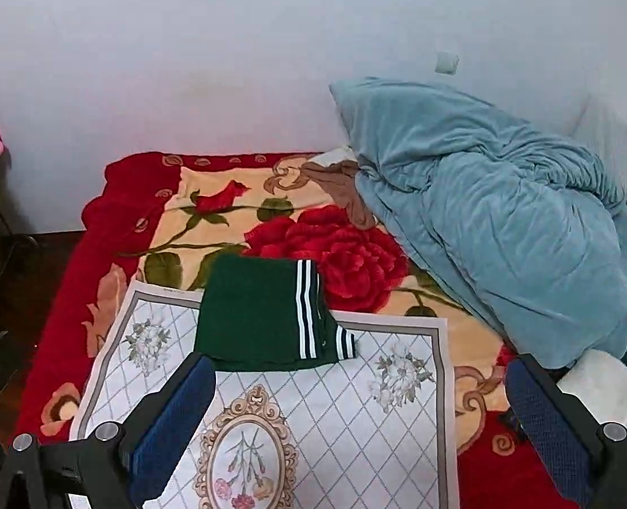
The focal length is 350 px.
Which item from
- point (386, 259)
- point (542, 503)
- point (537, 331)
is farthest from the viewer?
point (386, 259)

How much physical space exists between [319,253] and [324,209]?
0.209 meters

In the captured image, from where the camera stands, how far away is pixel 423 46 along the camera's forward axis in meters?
1.066

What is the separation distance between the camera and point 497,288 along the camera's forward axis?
0.873 meters

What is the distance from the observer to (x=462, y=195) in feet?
3.229

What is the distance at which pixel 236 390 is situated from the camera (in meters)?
0.833

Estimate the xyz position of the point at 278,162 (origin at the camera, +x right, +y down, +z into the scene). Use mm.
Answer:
(-150, -384, 1419)

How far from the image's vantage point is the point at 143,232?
1188 mm

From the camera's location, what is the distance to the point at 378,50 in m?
1.075

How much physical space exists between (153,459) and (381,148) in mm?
1102

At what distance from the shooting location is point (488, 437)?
2.365 ft

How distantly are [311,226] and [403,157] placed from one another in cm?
40.1

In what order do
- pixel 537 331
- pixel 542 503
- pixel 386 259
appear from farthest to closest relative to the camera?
pixel 386 259, pixel 537 331, pixel 542 503

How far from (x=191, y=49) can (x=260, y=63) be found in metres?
0.254

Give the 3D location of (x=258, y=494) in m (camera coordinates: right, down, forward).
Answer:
(-0.143, 0.540, 0.649)

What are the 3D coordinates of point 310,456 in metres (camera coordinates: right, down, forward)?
(-0.022, 0.471, 0.719)

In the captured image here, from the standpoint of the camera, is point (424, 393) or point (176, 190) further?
point (176, 190)

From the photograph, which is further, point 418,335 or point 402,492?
point 418,335

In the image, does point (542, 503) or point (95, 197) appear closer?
point (542, 503)

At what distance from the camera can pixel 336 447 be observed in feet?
2.403

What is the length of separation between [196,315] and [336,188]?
0.712m

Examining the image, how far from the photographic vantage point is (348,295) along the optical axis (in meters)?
1.050

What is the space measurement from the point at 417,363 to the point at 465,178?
23.08 inches
